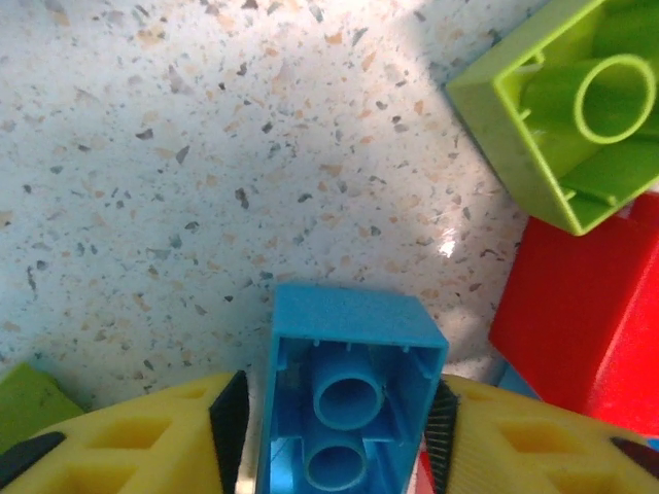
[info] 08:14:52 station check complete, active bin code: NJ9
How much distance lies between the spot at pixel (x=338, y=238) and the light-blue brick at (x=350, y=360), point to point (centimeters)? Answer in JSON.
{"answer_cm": 2.6}
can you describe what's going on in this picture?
a gripper with yellow and black fingers is positioned around a blue toy brick, whose hollow underside faces the camera. green and red blocks sit off to the right, and a bit of green shows at the lower left. everything is on a pale speckled surface.
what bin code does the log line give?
the log gives the active bin code as NJ9.
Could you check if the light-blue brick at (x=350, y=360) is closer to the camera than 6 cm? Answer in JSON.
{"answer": false}
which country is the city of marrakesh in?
marrakesh is in morocco.
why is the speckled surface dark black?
it isn't, it's pale with small specks
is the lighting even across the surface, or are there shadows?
there are some soft shadows
